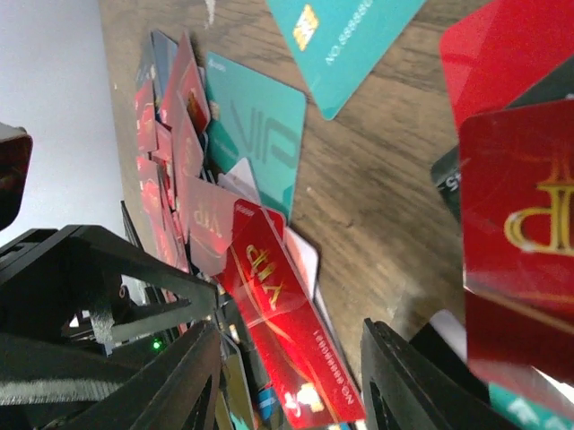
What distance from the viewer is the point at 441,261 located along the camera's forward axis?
0.264ft

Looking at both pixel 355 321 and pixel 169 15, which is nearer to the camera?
pixel 355 321

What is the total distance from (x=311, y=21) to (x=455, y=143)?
5.8 cm

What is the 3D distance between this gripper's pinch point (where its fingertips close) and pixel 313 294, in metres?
0.036

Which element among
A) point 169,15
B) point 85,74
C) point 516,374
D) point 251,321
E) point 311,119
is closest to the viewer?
point 516,374

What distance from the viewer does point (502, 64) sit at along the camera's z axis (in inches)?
2.39

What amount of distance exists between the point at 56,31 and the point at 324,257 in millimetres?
522

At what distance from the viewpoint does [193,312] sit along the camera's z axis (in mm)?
185

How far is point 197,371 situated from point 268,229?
0.228 feet

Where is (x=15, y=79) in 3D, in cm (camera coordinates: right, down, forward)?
(-35.8, -18.0, 46.0)

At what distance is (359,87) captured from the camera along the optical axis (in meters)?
0.091

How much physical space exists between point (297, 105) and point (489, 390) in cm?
9.4

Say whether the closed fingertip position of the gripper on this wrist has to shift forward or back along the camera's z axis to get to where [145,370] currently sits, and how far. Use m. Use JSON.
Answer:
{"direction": "back", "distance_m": 0.030}

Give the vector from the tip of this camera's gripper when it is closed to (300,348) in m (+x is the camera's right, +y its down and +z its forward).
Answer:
(0.005, 0.018, 0.043)

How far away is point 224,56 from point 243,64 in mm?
19

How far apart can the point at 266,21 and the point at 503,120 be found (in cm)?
9.1

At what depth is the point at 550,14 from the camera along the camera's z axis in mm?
54

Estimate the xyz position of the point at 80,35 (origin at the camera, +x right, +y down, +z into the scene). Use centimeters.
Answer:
(-27.7, -24.3, 46.7)

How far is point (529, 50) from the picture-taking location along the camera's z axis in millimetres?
57

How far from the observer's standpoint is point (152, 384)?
6.0 cm

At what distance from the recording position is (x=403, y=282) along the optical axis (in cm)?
9.2

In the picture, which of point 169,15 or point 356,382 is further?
point 169,15

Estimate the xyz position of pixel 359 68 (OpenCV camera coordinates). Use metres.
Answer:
(0.019, -0.038, 0.090)

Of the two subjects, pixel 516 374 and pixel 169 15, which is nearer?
pixel 516 374

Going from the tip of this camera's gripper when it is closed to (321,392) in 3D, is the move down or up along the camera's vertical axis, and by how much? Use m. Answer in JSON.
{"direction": "down", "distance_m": 0.034}

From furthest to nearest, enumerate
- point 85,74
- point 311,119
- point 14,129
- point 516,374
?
point 85,74, point 14,129, point 311,119, point 516,374

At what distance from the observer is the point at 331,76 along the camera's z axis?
10.0 cm
